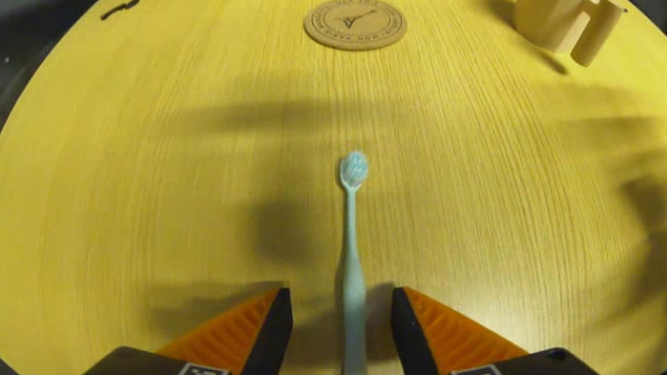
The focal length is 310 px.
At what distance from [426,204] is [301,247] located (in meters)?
0.071

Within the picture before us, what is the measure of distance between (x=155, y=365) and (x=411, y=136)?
0.179m

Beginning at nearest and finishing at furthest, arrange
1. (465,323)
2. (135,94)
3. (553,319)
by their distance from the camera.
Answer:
1. (465,323)
2. (553,319)
3. (135,94)

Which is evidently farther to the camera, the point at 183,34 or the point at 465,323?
the point at 183,34

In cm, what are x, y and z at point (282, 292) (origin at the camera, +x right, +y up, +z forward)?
(-2.4, -5.7, 13.6)

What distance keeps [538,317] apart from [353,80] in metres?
0.208

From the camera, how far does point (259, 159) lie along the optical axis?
0.576 feet

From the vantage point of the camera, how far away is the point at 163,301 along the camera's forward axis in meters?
0.142

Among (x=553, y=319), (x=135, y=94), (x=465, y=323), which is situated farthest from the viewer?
(x=135, y=94)

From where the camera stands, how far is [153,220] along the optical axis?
0.161 metres

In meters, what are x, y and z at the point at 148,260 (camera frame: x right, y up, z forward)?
(-0.108, -0.050, 0.151)

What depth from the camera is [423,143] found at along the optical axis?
174 millimetres

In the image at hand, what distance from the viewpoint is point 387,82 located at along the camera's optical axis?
0.642ft

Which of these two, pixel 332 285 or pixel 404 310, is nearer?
pixel 404 310

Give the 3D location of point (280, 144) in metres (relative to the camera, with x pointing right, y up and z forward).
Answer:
(-0.032, 0.029, 0.179)

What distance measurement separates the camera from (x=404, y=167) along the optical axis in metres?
0.169

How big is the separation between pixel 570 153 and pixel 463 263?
12.2cm

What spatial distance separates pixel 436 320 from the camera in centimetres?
10.9

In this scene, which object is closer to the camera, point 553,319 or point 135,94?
point 553,319

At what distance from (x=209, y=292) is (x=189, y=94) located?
15.7 cm

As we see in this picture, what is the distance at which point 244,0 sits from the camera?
25.6 centimetres

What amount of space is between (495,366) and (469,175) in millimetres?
124

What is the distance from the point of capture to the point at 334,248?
0.153 m
